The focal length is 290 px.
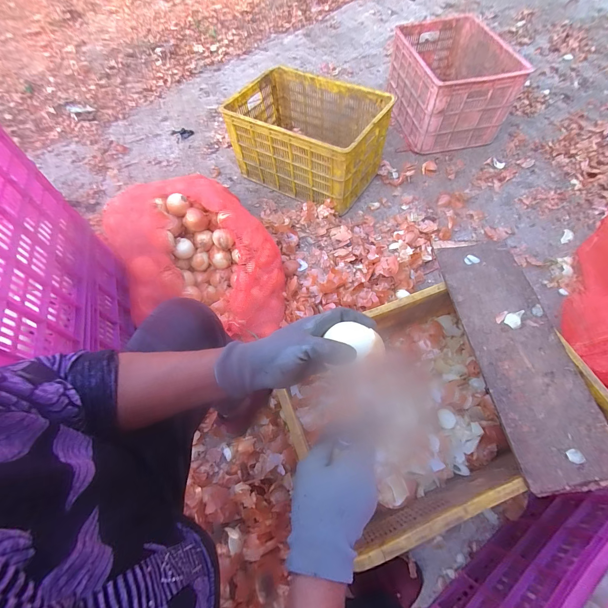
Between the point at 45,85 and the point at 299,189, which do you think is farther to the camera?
the point at 45,85

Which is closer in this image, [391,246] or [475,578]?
[475,578]

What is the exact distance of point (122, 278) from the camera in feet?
2.90

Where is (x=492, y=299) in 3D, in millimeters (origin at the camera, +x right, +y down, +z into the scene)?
(378, -8, 576)

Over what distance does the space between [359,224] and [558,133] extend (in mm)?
1001

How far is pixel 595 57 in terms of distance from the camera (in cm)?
146.5

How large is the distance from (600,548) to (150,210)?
3.773ft

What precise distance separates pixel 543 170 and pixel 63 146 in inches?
84.05

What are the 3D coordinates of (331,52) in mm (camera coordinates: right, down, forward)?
(163, -1500, 1717)

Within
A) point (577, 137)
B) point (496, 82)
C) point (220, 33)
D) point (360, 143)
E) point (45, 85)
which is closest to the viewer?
point (360, 143)

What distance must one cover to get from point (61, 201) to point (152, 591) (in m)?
0.77

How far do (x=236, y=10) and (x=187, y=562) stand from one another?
9.059 feet

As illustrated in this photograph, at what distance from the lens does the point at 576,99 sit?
4.339ft

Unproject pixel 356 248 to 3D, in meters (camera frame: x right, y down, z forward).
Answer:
(0.177, -0.187, 0.979)

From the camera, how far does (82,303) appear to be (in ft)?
2.10

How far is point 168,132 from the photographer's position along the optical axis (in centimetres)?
139.5

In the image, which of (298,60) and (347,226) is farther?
(298,60)

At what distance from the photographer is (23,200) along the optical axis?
0.54 metres

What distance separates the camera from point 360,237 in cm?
102.0

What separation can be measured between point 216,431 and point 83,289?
0.47 metres

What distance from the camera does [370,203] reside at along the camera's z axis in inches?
43.73

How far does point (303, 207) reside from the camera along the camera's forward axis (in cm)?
109.6

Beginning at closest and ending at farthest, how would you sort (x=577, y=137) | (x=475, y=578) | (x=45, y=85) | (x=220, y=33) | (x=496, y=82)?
(x=475, y=578), (x=496, y=82), (x=577, y=137), (x=45, y=85), (x=220, y=33)
